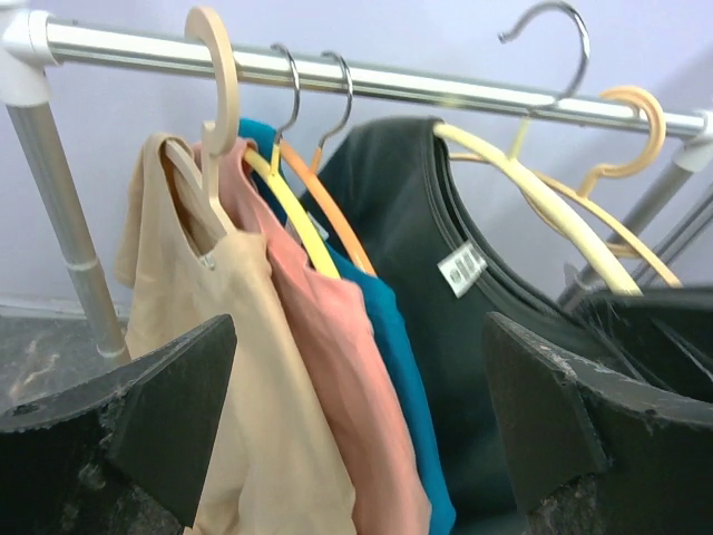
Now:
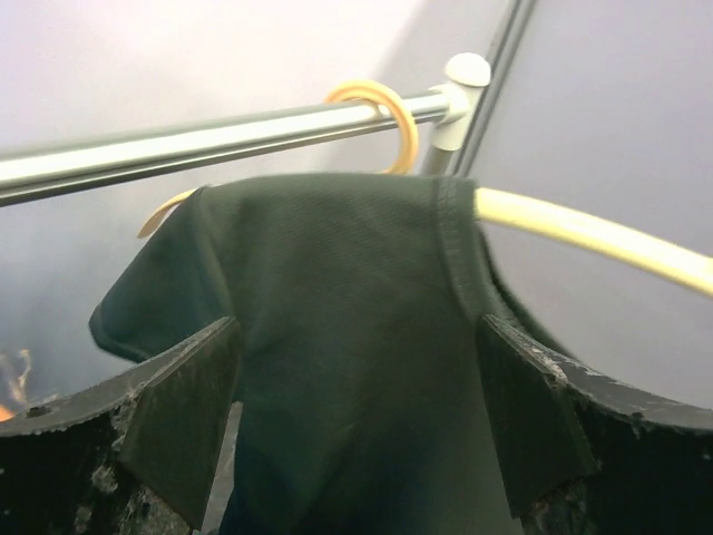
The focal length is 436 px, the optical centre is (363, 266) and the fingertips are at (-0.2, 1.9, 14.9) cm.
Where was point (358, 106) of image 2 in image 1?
[623, 106]
